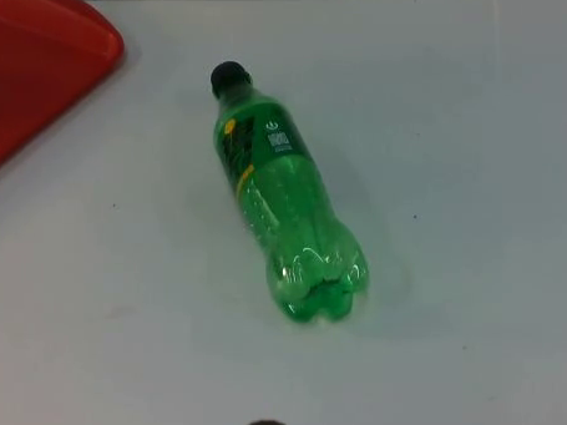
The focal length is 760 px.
Pixel (79, 286) is how far from pixel (36, 5), in metres? No need to be exact. Format: JSON
Answer: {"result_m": 0.32}
depth from camera for pixel (168, 410)
I need it in metres. No need to be exact. Format: JSON
Answer: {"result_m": 0.44}
Less than 0.5 m between the lens and pixel (36, 5)? Format: JSON
Answer: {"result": false}
How far into the scene is pixel (82, 308), counting from the camera, in metres? No need to be exact. Format: JSON
Answer: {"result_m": 0.50}
For this image, is the camera closer to pixel (343, 374) or not, when compared with pixel (79, 286)? Format: JSON
Answer: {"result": true}
